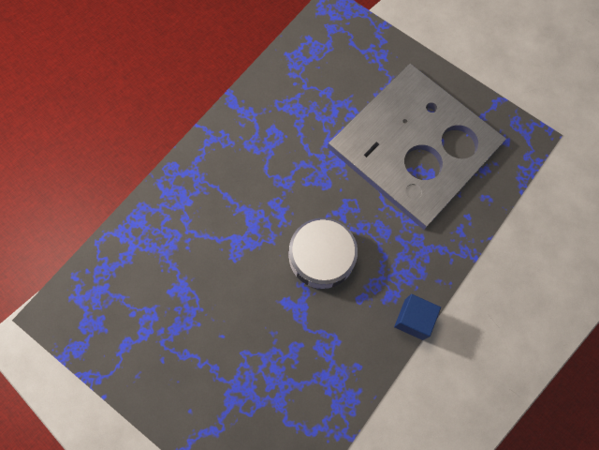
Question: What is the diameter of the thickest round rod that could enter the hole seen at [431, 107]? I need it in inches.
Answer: 0.6 in

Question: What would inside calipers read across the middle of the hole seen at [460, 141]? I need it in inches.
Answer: 2.0 in

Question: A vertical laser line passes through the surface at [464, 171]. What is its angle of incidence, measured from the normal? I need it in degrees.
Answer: 0°

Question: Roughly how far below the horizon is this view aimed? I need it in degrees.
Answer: 72°

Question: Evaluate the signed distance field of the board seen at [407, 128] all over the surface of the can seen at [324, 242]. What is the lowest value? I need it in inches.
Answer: 3.0 in

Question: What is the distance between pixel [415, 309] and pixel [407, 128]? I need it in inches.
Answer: 10.0 in

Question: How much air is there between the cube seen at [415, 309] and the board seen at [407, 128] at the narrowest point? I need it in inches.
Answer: 3.8 in

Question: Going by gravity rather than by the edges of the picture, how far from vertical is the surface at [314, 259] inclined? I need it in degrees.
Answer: 90°

